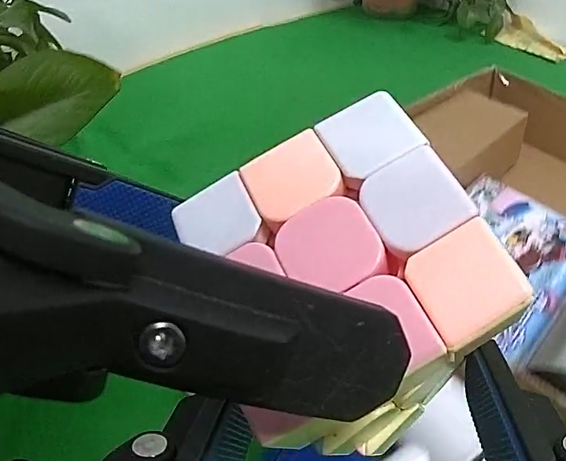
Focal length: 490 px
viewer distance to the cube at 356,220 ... 10.6 cm
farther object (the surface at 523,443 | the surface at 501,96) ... the surface at 501,96
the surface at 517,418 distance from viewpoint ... 7.9 cm
